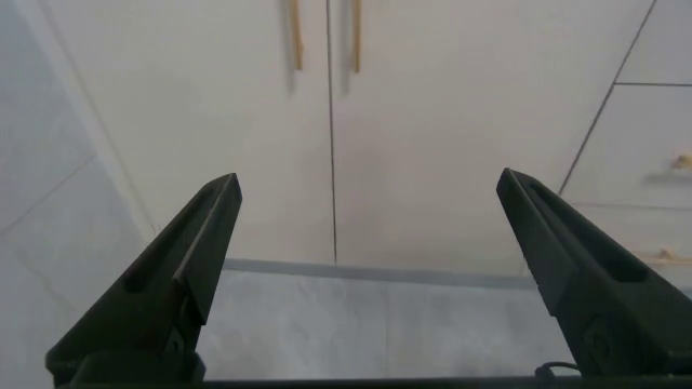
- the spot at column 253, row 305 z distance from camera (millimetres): 811
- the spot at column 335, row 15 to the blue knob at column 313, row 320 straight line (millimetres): blue knob not found
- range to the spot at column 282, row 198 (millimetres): 656
